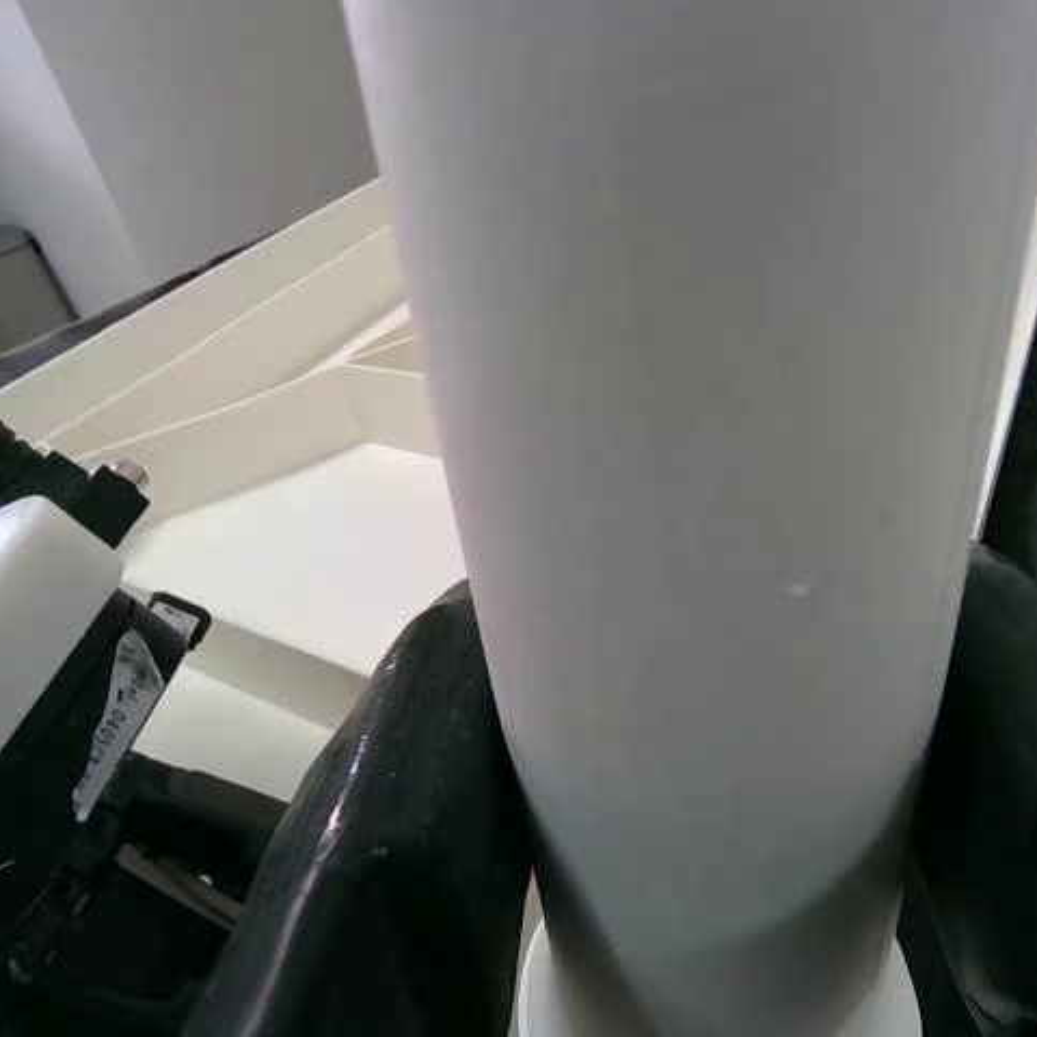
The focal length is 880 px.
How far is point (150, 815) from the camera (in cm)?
17.0
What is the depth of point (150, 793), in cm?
16.9
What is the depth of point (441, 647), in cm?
6.6
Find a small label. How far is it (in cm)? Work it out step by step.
Location: (137, 685)
Edge pixels: (100, 797), (146, 644)
Size in pixels = √((146 - 100)² + (797 - 644)²) = 160 px
Actual size ≈ 1.7 cm
Distance = focal length × actual size / size in pixels = 880 × 1.7 / 160 = 9.3 cm
